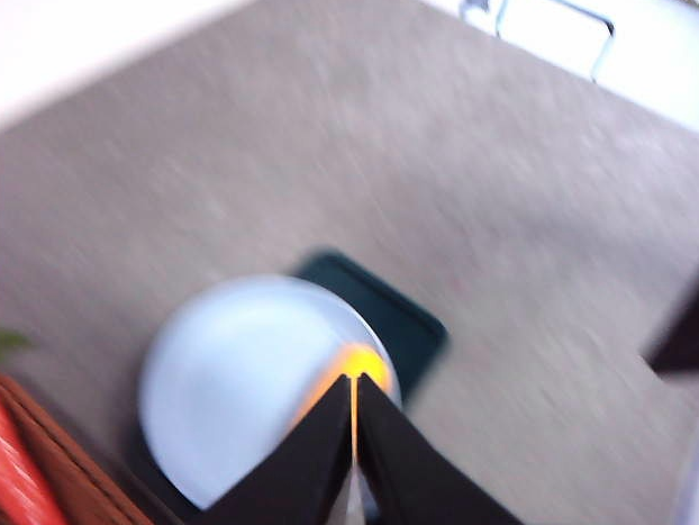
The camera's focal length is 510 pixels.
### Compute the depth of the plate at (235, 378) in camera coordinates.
0.458 meters

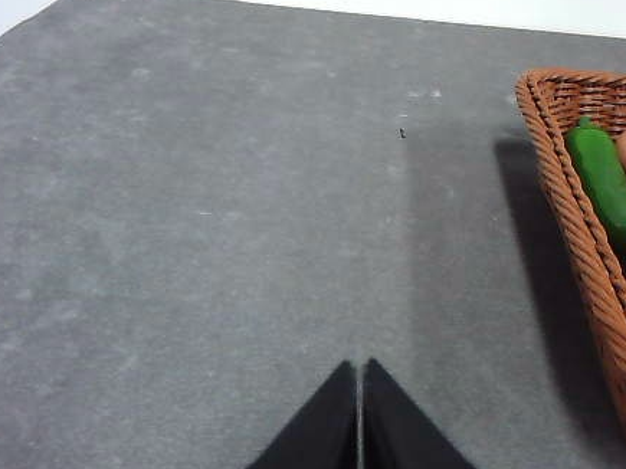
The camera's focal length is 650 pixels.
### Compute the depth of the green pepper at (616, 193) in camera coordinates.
0.340 meters

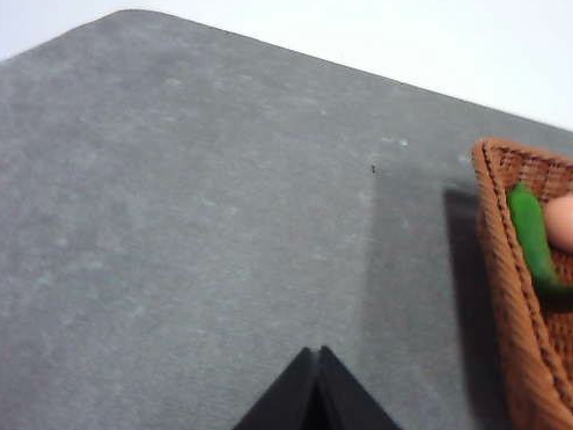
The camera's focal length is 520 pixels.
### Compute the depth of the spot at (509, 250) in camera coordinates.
0.285 meters

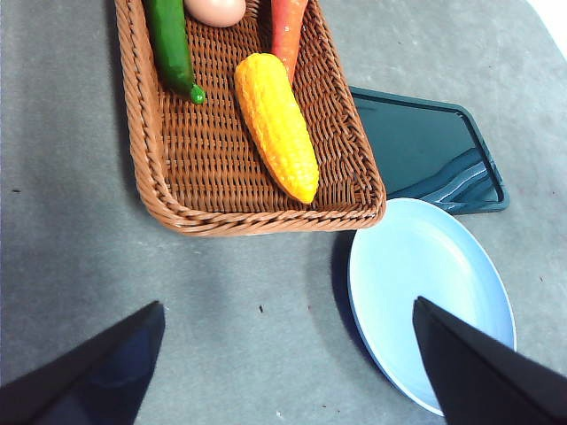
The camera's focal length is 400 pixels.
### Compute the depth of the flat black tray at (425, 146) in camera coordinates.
0.507 meters

